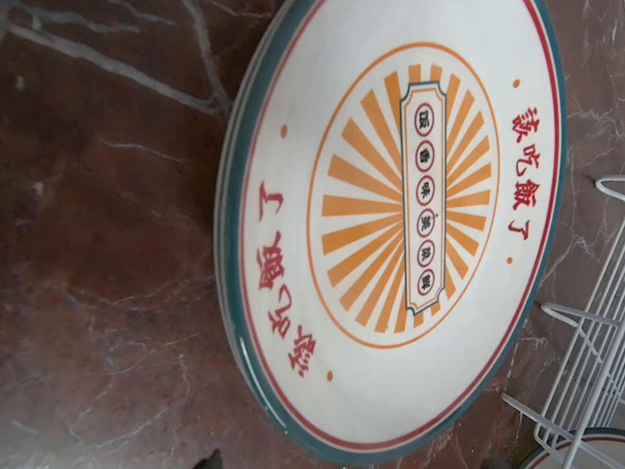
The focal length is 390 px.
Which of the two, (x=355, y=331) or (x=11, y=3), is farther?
(x=355, y=331)

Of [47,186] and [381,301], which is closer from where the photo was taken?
[47,186]

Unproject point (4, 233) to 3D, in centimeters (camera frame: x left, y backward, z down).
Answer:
(7.5, -10.5, 0.0)

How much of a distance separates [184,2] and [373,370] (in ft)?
0.470

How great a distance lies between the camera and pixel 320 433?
14.2cm

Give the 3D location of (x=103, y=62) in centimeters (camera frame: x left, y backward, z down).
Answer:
(5.3, -11.0, -4.1)

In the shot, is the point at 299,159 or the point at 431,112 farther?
the point at 431,112

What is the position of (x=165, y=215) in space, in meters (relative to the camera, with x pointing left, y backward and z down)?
(0.044, -0.125, -0.005)

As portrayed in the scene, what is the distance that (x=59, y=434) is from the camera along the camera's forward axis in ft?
0.395

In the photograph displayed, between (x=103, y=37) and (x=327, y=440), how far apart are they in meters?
0.137

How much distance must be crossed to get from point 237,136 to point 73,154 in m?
0.043

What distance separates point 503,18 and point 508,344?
0.510ft

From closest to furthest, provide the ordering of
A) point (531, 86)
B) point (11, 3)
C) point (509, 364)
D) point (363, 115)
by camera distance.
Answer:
point (11, 3)
point (363, 115)
point (531, 86)
point (509, 364)

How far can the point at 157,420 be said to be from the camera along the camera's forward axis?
136 mm

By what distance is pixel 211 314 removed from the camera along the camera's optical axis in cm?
13.9

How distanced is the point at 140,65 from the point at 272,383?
9.5 cm

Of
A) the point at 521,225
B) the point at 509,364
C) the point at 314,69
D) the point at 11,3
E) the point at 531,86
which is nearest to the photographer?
the point at 11,3

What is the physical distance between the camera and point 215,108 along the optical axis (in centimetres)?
12.7

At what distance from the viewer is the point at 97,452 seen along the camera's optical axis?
12.7 centimetres

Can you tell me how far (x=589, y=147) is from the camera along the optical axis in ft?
0.962

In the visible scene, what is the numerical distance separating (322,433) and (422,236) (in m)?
0.090

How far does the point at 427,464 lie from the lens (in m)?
0.244

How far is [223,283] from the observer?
0.363 feet
